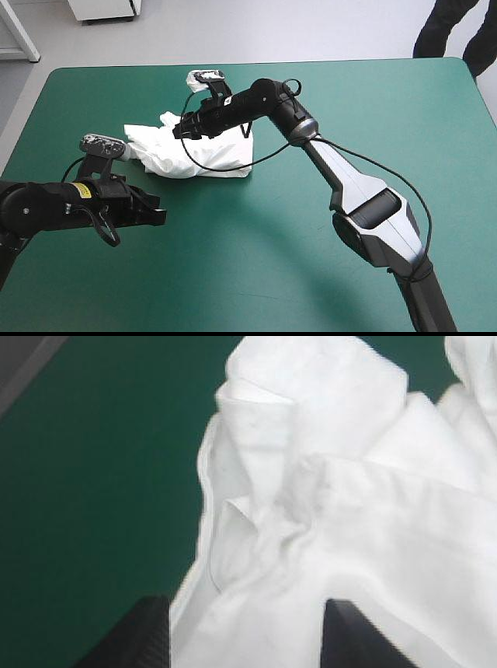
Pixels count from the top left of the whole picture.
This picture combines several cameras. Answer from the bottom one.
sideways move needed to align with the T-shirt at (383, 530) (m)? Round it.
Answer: Right by 0.06 m
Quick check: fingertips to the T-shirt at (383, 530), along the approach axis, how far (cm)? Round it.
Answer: Around 12 cm
